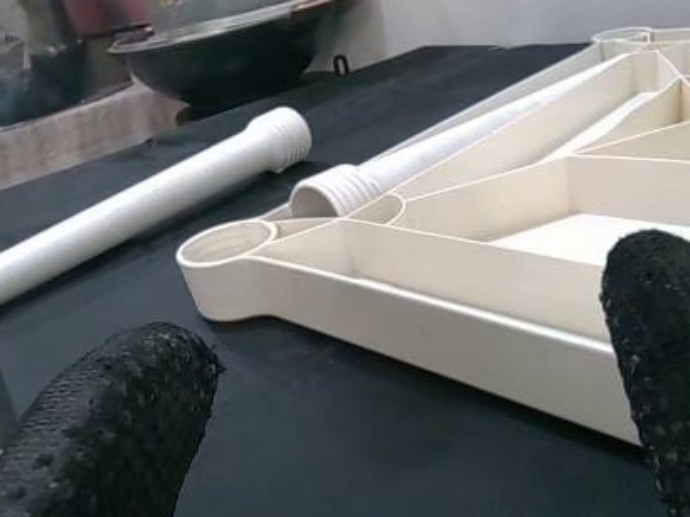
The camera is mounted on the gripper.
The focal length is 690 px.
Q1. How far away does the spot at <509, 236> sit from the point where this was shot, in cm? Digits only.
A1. 37.3

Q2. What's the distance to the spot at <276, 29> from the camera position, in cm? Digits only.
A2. 97.3

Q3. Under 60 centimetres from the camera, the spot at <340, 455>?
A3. yes

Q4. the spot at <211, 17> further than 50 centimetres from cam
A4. yes

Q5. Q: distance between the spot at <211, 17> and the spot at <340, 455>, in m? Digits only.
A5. 0.838

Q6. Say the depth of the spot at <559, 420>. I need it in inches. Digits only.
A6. 9.8

